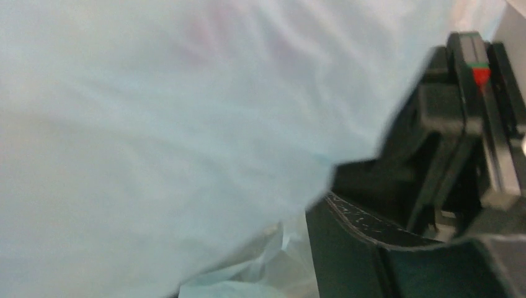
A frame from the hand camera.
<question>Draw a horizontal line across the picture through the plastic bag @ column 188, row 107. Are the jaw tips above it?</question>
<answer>no</answer>
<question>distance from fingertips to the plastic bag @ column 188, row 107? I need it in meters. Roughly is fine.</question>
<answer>0.09 m</answer>
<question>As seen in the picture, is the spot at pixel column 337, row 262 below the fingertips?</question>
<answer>yes</answer>
